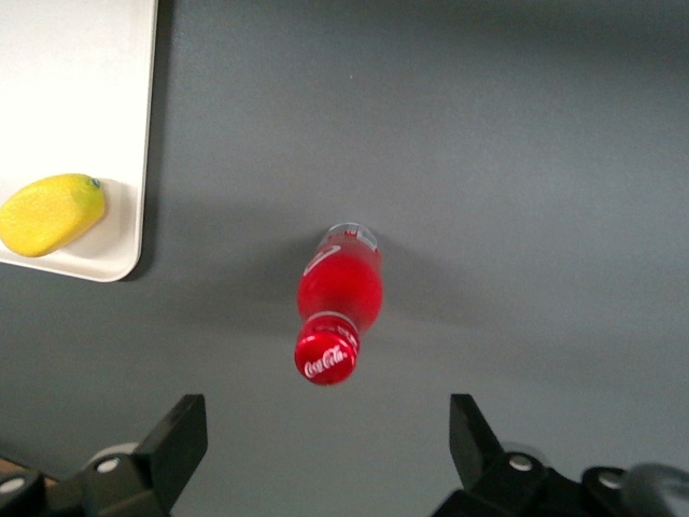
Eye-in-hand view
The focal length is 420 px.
**Give me the fingertip distance to the bottle. (Unit: inches) No need to be exact. Digits only.**
3

**If the gripper were to line up with the tray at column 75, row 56, would it shift left or right?**
left

**How far does the TCP still need to travel forward to reach the level of the tray, in inches? No need to be exact. Digits only.**
7

